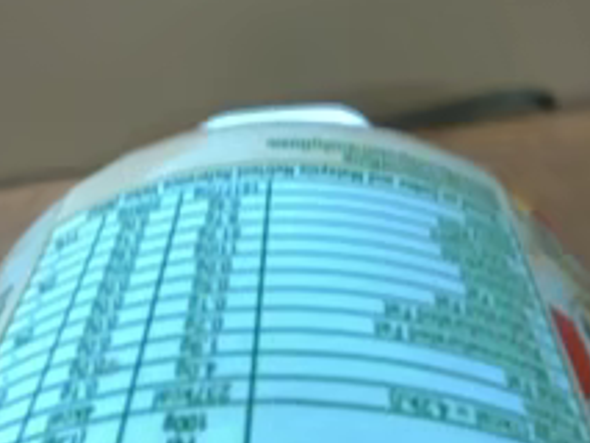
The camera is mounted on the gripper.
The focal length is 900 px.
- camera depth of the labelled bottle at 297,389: 2.5 in
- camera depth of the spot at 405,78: 17.5 in
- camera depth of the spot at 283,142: 3.6 in
